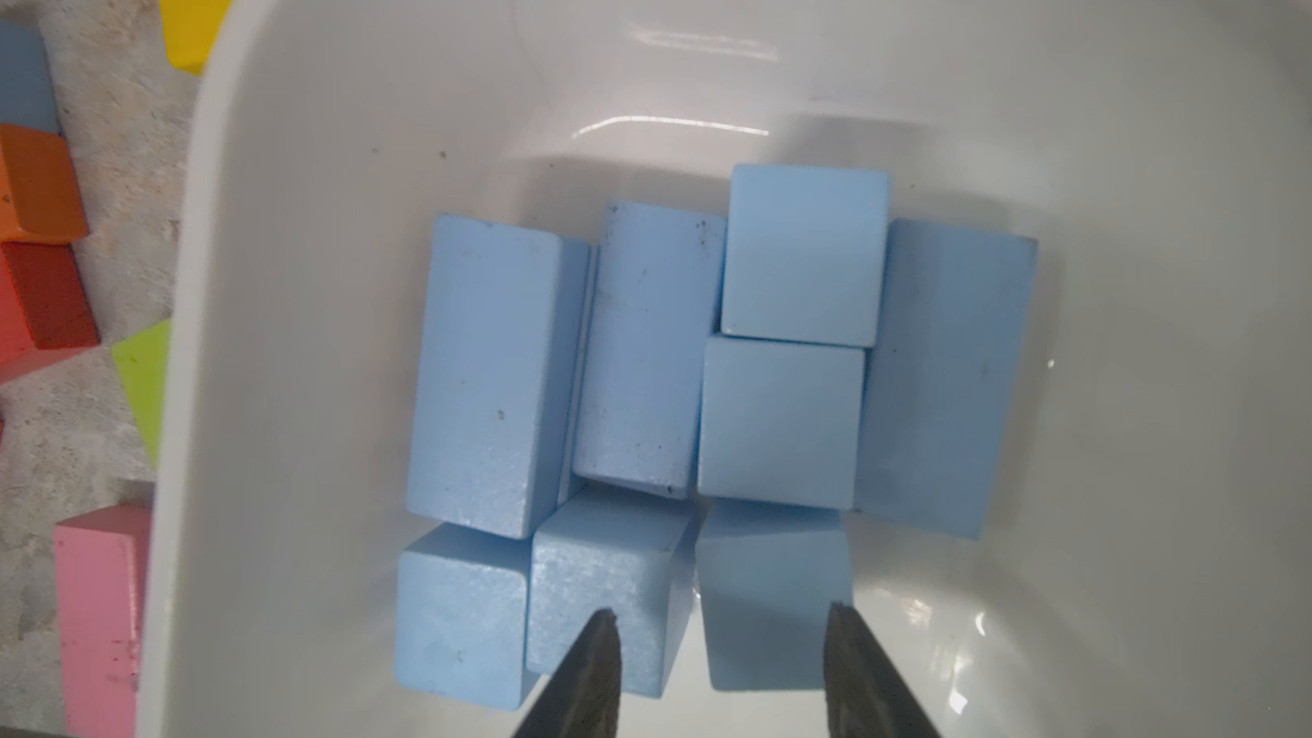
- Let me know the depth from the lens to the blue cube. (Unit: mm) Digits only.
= 106
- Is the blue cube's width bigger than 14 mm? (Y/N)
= Y
